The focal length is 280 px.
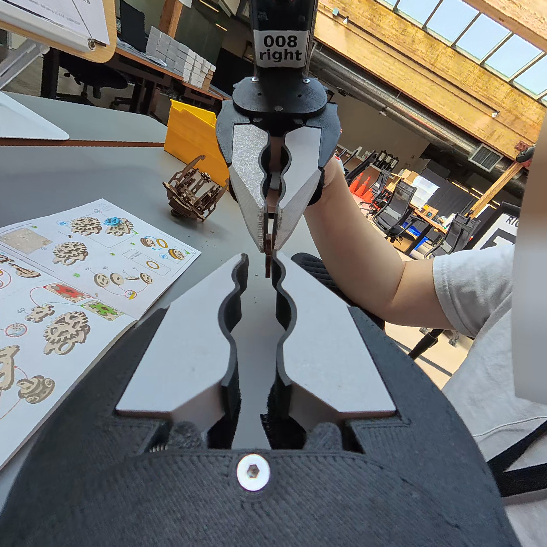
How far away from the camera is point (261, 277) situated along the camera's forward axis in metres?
0.399

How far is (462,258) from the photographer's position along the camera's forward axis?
382mm

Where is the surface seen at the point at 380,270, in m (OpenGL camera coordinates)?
(0.152, 0.004, -0.403)

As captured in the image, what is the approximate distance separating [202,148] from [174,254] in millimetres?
367

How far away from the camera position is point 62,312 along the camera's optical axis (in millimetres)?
188

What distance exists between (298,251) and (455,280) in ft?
0.877

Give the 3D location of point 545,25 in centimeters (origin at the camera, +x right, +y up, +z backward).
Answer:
(297.8, 271.8, -324.7)

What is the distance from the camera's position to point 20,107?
429 mm

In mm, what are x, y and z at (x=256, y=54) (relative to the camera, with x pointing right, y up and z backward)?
(-14, 167, -216)

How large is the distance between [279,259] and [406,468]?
3.38 inches

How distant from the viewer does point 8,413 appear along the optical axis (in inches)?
5.37

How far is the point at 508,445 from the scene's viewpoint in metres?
0.258

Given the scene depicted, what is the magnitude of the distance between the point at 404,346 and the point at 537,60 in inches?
253.17

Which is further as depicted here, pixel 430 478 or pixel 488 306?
pixel 488 306

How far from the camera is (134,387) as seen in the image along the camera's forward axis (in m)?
0.067

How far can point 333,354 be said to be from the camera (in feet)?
0.255

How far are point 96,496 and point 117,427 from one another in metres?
0.015

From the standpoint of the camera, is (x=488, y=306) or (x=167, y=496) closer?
(x=167, y=496)

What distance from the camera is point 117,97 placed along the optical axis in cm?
340.2

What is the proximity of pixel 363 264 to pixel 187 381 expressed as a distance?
0.361 meters
